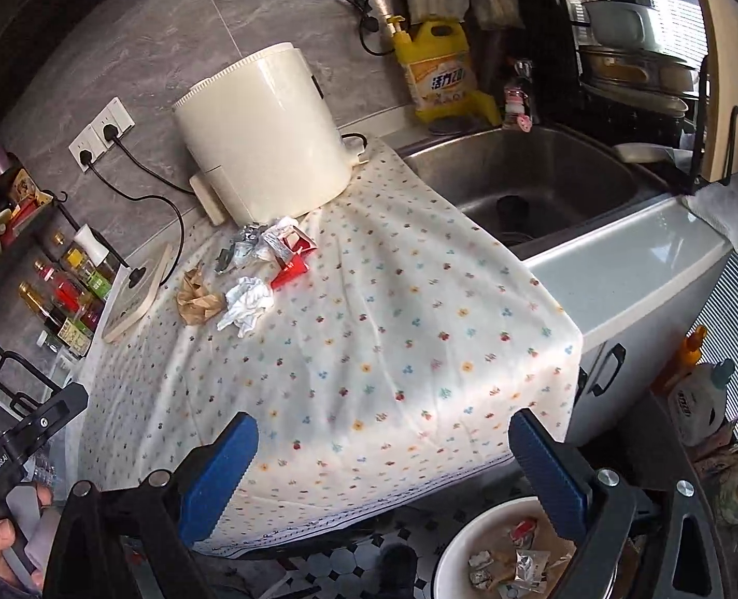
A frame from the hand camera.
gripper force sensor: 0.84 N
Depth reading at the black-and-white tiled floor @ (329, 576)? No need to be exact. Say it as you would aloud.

Eighty-two centimetres

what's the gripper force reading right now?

0.84 N

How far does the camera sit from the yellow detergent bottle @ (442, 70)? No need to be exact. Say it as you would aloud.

Forty-eight centimetres

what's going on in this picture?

a two-jawed gripper is held over a kitchen counter with a patterned cloth, some crumpled rubbish, a large cream appliance and a sink beside it.

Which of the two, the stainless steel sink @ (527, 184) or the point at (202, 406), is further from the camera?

The stainless steel sink @ (527, 184)

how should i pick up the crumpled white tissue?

pinch it gently from above

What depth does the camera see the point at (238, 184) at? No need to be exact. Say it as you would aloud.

Forty-one centimetres

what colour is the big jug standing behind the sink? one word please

yellow

